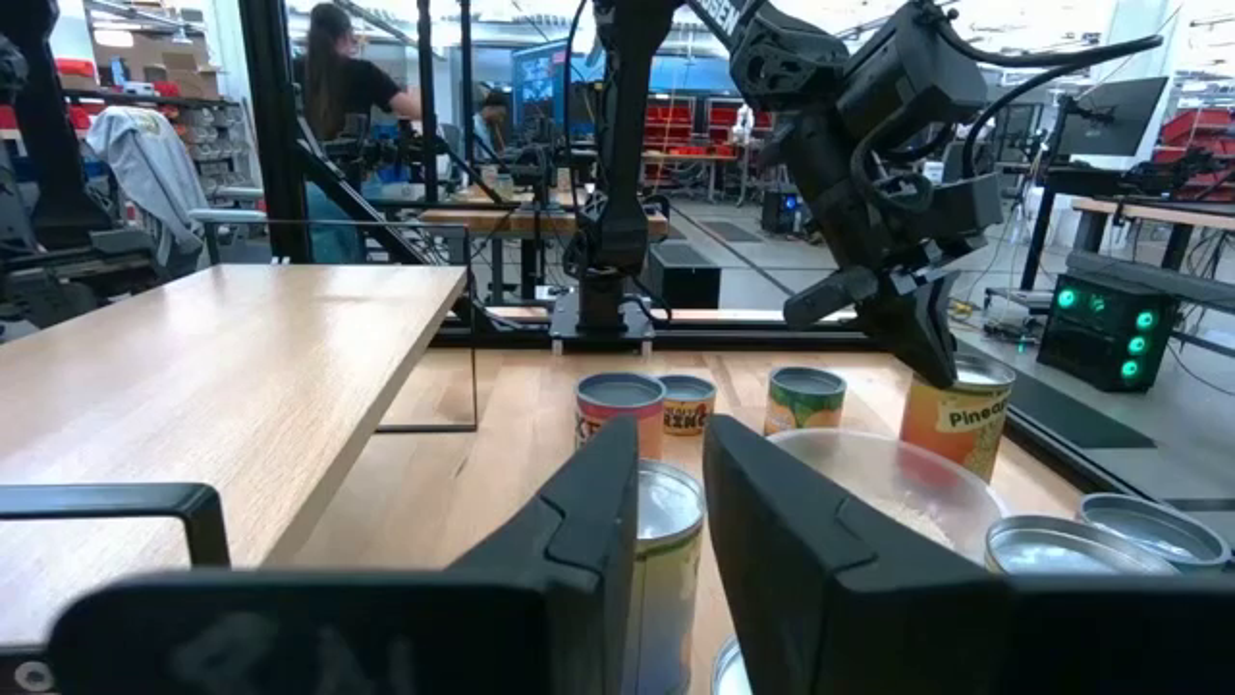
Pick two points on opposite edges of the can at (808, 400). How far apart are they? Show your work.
Real size ≈ 5.8 cm
Edges: (768, 400), (842, 400)
Size in the image = 842 − 768 = 74 px
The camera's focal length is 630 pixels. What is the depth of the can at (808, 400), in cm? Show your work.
Depth = focal length × real size ÷ size in the image = 630 × 5.8 ÷ 74 = 49.4 cm
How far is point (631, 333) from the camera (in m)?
0.771
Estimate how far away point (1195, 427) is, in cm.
274.7
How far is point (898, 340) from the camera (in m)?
0.440
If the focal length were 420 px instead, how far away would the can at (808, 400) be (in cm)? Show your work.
Depth = focal length × real size ÷ size in the image = 420 × 5.8 ÷ 74 = 32.9 cm
